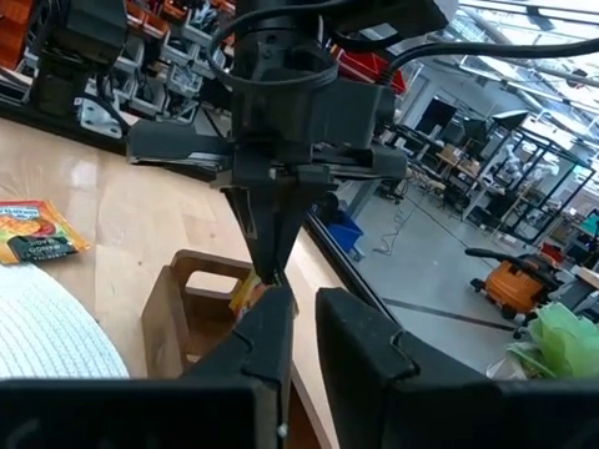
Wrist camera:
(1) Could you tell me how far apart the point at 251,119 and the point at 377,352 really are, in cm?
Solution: 19.3 cm.
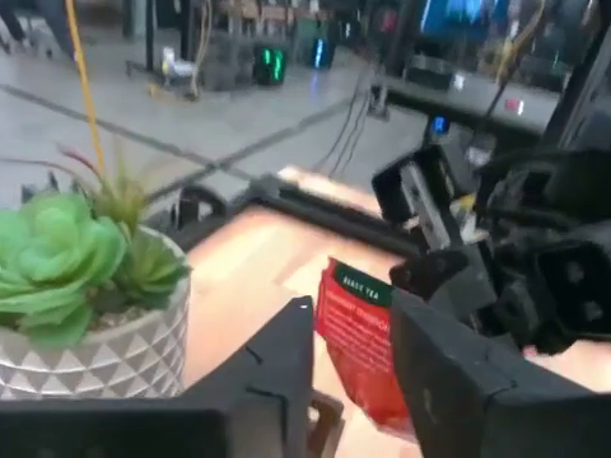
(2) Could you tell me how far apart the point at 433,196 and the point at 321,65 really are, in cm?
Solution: 547.7 cm.
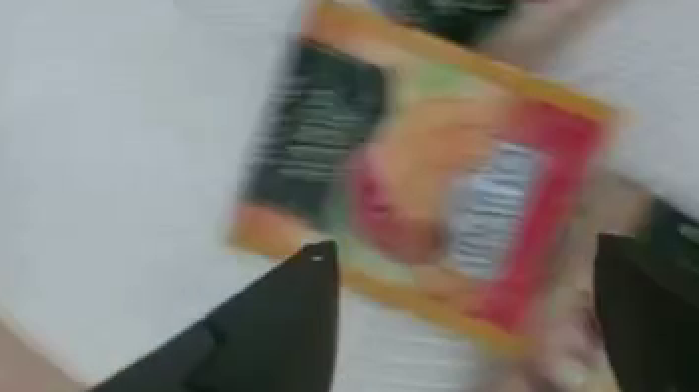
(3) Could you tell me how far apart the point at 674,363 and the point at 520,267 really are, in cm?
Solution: 7.3 cm.
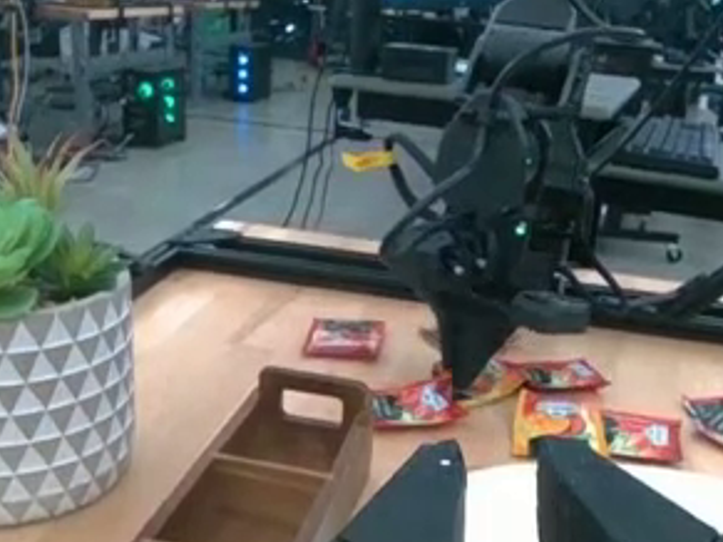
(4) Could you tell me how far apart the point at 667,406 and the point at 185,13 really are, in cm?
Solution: 462.0 cm.
